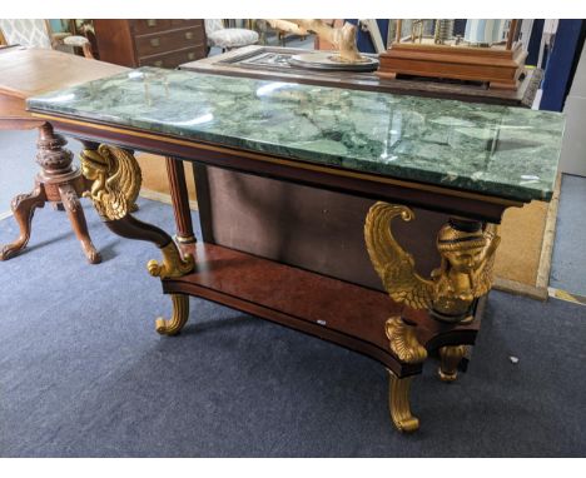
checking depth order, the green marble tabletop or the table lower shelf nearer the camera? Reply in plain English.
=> The green marble tabletop is nearer.
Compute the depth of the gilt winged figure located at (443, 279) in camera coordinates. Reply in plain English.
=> I'd say 6 feet.
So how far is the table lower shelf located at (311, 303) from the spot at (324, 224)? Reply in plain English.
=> They're about 1 foot apart.
